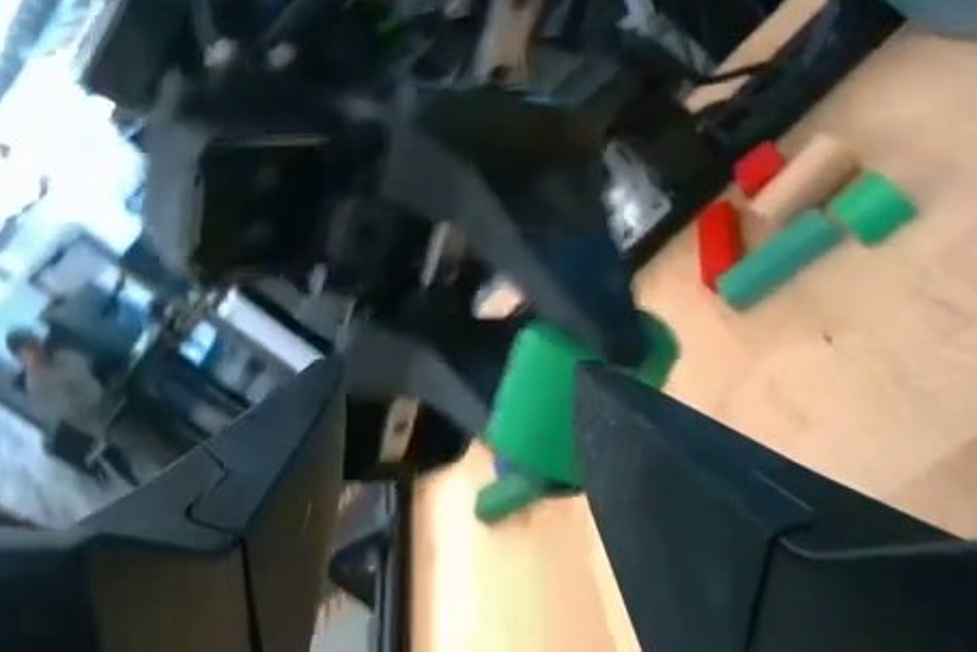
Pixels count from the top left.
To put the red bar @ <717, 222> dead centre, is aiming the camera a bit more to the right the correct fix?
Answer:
yes
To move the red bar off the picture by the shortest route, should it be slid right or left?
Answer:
right
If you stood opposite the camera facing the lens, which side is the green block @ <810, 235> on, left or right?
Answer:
left
